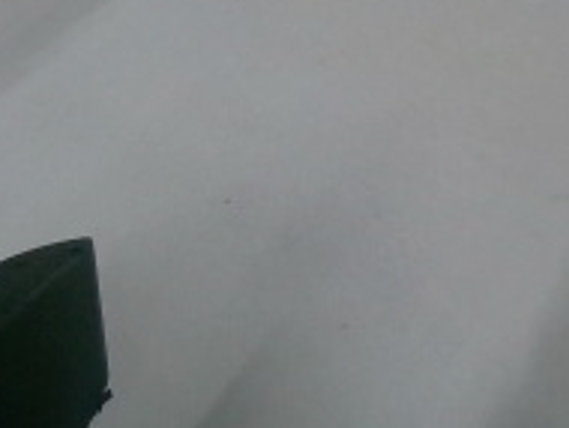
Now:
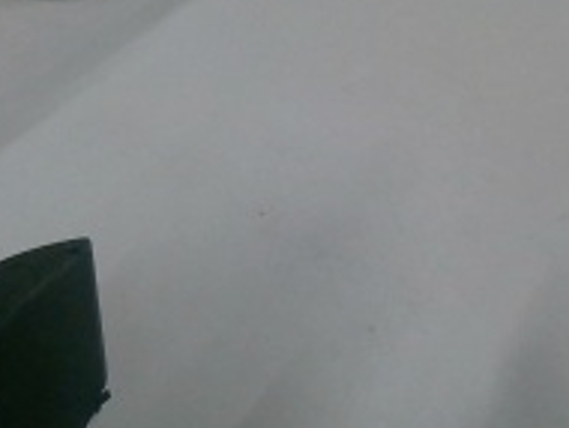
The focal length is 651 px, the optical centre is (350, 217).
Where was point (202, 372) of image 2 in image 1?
[165, 374]
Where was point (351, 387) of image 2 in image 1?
[326, 387]
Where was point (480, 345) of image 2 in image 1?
[464, 338]
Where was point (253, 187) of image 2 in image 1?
[221, 170]
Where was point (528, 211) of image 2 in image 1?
[516, 191]
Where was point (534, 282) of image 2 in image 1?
[522, 269]
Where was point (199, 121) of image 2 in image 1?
[164, 99]
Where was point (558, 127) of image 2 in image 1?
[549, 99]
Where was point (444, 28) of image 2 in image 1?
out of view
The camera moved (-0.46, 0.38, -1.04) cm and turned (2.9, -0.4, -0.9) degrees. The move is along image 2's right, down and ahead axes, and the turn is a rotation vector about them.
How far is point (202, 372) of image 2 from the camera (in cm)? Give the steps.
Match in image 1: (165, 374)
Lens distortion: small
Corrected for the turn = (165, 374) rotated by (-2.9, 0.4, 0.9) degrees = (165, 406)
Shift in x = 165 − 202 = -37 px
Pixels from centre = 165 − 350 = -185 px
Depth = (focal length × move right − pixels from centre × move ahead) ÷ shift = (651 × (-0.46) − (-185) × (-1.04)) ÷ (-37) = (-299.46 − 192.4) ÷ (-37) = -491.86 ÷ (-37) = 13.3 cm
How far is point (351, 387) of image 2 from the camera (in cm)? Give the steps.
Match in image 1: (326, 387)
Lens distortion: small
Corrected for the turn = (326, 387) rotated by (-2.9, 0.4, 0.9) degrees = (327, 422)
Shift in y = 422 − 387 = 35 px
Pixels from centre = 422 − 217 = 205 px
Depth = (focal length × move down − pixels from centre × move ahead) ÷ shift = (651 × 0.38 − 205 × (-1.04)) ÷ 35 = (247.38 − (-213.2)) ÷ 35 = 460.58 ÷ 35 = 13.2 cm
